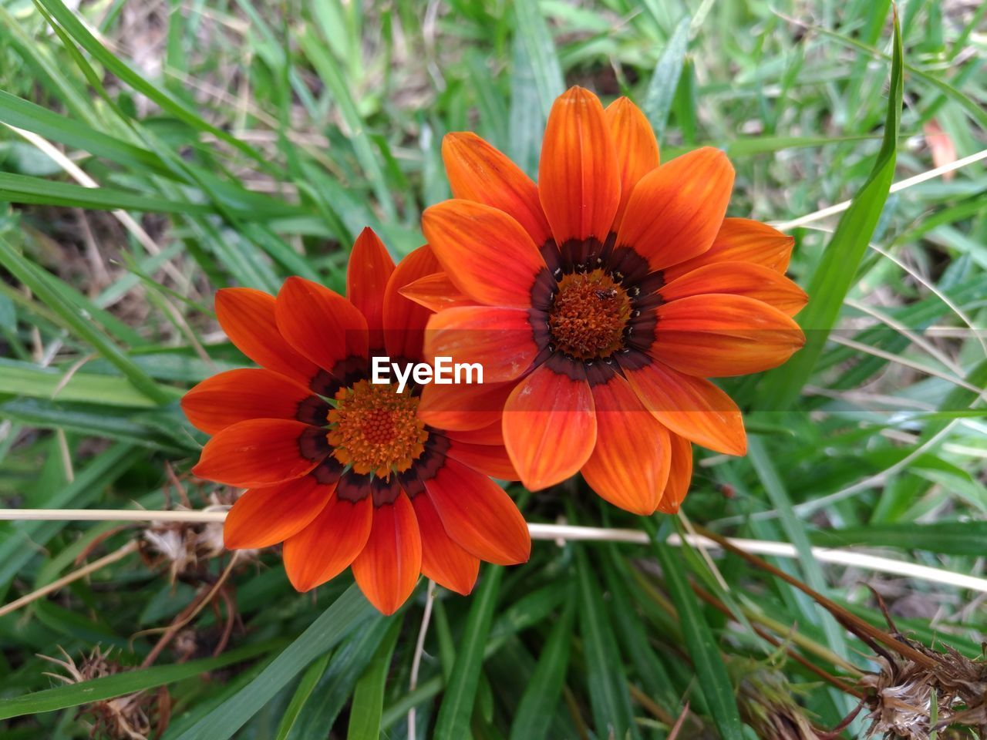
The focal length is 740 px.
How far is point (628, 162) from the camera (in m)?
0.130
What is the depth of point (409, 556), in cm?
12.8
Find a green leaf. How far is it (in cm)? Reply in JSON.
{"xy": [841, 253], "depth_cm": 14.9}
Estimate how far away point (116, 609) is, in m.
0.185
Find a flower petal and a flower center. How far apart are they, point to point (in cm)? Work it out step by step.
Flower petal: pixel (577, 168), depth ≈ 12.5 cm
Flower center: pixel (376, 428), depth ≈ 14.5 cm
Gap across the image ≈ 5.9 cm
Depth gap = 14.5 - 12.5 = 2.0 cm
Distance = sqrt(gap across the image^2 + depth gap^2) = sqrt(5.9^2 + 2.0^2) = 6.2 cm
